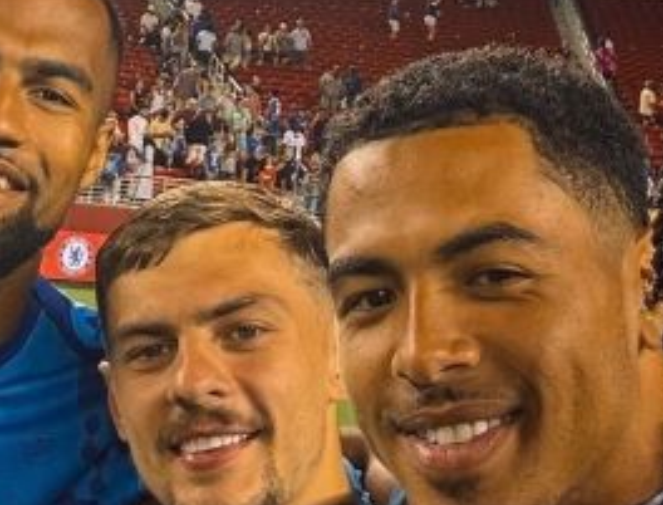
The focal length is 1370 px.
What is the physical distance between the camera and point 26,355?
2434mm

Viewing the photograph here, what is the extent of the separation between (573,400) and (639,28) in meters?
33.1

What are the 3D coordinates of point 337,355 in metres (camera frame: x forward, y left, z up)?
(2.33, -0.01, -0.18)

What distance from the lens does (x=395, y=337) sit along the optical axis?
80.5 inches

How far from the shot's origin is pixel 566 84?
2.30m

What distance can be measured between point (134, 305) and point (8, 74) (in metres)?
0.47

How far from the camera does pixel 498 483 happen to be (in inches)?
77.5

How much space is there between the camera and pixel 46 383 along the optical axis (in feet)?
7.96

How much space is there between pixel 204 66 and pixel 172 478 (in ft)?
89.3

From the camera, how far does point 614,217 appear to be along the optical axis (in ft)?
7.21

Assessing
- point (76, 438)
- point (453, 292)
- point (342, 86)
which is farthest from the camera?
point (342, 86)

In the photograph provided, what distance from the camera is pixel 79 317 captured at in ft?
8.47

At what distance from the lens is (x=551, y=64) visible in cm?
235

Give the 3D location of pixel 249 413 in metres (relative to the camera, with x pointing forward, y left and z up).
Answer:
(2.25, 0.14, -0.27)

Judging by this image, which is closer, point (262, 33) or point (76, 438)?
point (76, 438)

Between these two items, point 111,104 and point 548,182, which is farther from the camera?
point 111,104

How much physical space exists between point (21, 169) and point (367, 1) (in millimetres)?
31855

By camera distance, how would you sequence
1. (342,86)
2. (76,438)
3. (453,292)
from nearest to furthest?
1. (453,292)
2. (76,438)
3. (342,86)

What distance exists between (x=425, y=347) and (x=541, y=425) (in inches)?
7.9

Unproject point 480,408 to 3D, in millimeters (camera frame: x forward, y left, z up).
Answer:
(1989, -214, -224)

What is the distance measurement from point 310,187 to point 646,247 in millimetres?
767

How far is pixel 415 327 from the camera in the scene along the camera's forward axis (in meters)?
2.02

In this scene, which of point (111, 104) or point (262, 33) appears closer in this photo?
point (111, 104)
